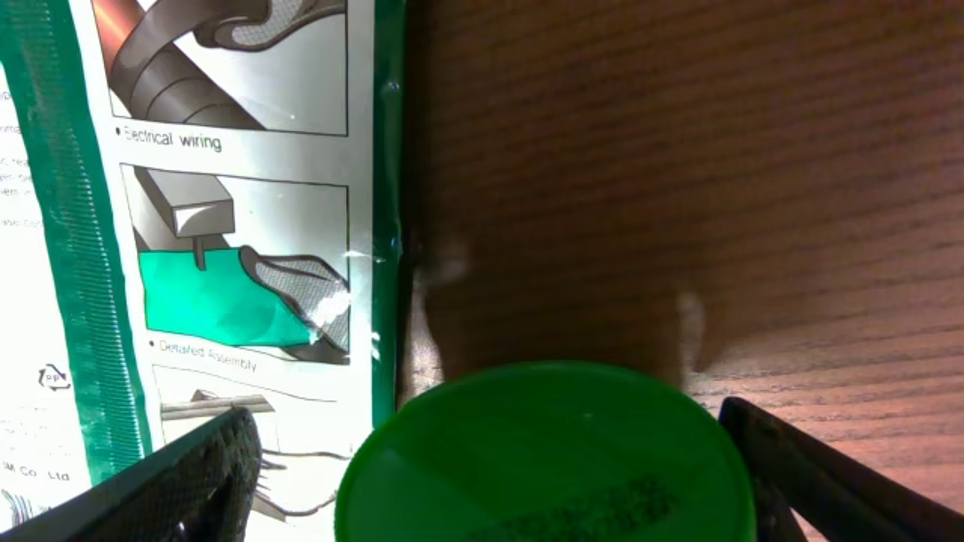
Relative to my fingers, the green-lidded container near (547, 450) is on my right.
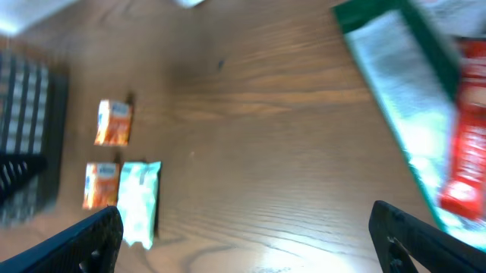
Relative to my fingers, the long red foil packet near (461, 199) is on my right.
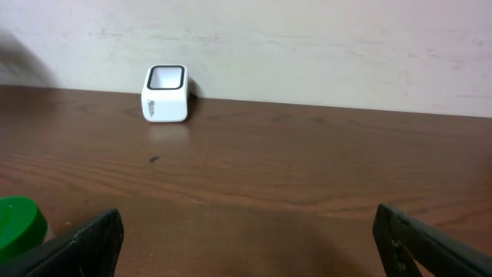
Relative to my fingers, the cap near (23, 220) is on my left.
